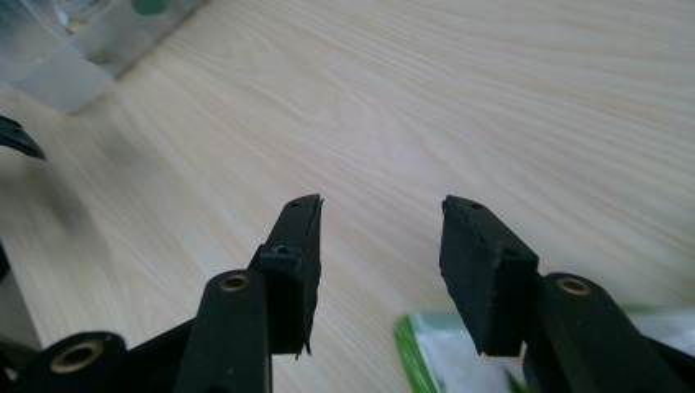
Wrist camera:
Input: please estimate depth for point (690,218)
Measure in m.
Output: approx. 0.155 m
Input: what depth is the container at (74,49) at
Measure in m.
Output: approx. 0.298 m
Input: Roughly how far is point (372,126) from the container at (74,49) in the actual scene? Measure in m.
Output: approx. 0.268 m
